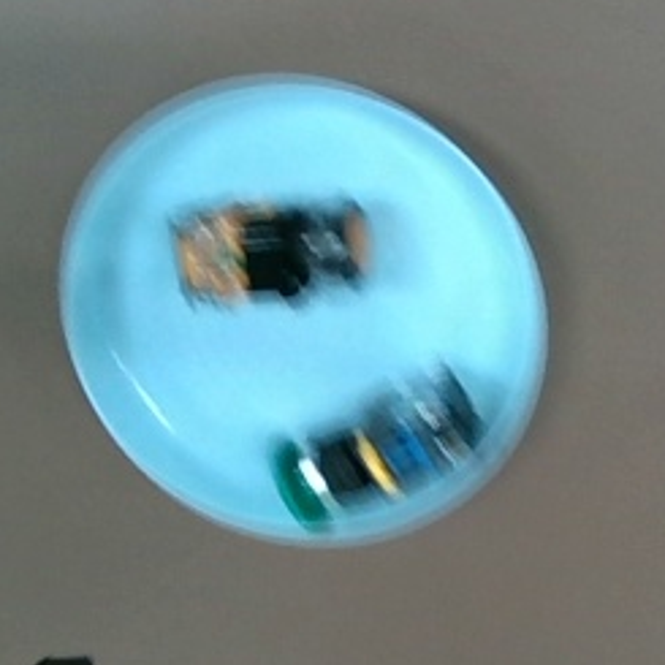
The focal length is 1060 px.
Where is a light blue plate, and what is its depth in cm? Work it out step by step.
Location: (196, 386)
Endpoints: (126, 134), (479, 487)
Span in pixels = √((479 − 126)² + (487 − 134)²) = 499 px
Real span ≈ 19.1 cm
Depth = focal length × real span / span in pixels = 1060 × 19.1 / 499 = 40.6 cm
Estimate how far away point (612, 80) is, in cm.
39.2
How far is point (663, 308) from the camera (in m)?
0.416
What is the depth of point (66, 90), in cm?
40.2
